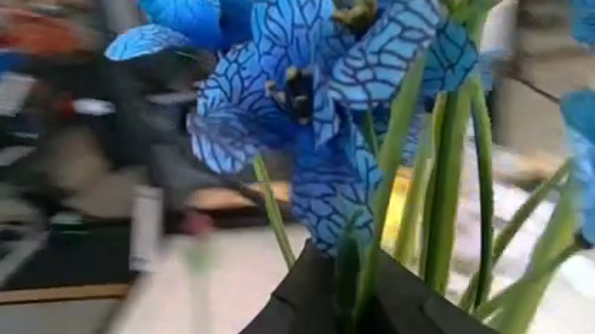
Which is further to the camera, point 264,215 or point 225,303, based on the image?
point 264,215

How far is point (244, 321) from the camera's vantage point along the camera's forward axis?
0.612 meters

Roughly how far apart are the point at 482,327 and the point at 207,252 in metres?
0.753

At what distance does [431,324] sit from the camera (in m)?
0.065

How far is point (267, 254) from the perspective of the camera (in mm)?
752

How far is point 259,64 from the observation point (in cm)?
9.7

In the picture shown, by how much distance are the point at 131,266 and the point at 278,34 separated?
769 mm

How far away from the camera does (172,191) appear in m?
0.841

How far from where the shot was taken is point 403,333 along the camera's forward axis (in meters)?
0.064

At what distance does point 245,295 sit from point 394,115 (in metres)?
0.616

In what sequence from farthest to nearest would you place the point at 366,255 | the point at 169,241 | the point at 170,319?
the point at 169,241 > the point at 170,319 > the point at 366,255

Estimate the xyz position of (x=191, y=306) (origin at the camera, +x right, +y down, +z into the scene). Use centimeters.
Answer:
(-15.5, 20.5, 66.0)

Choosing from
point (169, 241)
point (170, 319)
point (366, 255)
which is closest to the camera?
point (366, 255)

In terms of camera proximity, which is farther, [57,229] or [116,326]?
[57,229]

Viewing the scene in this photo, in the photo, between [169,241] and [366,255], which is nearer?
[366,255]

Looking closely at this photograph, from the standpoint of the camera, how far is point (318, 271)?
8.4 cm

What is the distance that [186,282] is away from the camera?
2.352 feet

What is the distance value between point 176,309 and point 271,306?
64.2cm

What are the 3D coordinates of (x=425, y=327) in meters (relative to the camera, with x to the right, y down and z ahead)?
(0.018, 0.023, 0.064)

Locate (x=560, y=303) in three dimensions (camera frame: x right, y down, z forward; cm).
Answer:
(32.1, 16.7, 55.7)

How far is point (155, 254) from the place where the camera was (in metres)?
0.788

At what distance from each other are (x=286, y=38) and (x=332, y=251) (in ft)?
0.145

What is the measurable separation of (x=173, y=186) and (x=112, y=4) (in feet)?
1.052
